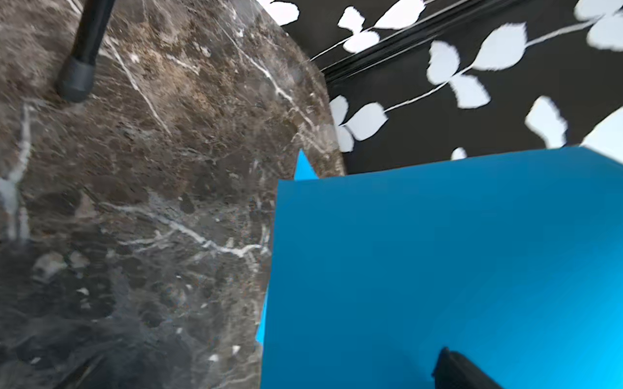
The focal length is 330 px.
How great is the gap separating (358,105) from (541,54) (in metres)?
0.360

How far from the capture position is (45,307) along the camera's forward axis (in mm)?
150

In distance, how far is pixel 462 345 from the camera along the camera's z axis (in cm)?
11.0

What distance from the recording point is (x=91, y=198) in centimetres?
18.5

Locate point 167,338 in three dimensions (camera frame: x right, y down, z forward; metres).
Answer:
(-0.098, 0.090, 0.213)

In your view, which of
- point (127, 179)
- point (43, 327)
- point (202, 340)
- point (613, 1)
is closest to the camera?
point (43, 327)

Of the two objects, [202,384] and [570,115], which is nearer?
[202,384]

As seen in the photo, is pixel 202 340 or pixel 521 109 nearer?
pixel 202 340

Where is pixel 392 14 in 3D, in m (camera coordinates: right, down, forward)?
(0.164, -0.351, 0.698)

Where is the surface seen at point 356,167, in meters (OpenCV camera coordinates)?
(0.101, -0.062, 0.813)

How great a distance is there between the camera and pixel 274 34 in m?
0.551

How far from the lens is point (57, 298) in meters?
0.155

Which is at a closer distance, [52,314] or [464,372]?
[464,372]

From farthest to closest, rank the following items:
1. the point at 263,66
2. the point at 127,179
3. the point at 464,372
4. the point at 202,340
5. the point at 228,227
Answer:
the point at 263,66
the point at 228,227
the point at 202,340
the point at 127,179
the point at 464,372

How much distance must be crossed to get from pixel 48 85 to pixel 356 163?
690 mm

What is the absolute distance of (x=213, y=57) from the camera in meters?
0.354

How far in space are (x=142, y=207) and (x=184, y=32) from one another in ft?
0.623

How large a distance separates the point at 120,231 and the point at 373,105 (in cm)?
70.8

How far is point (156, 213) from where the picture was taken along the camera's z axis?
0.747 ft

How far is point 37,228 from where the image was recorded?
15.4 centimetres

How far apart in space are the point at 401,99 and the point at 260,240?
22.38 inches

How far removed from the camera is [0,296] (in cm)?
13.4

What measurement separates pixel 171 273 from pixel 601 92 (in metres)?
0.775
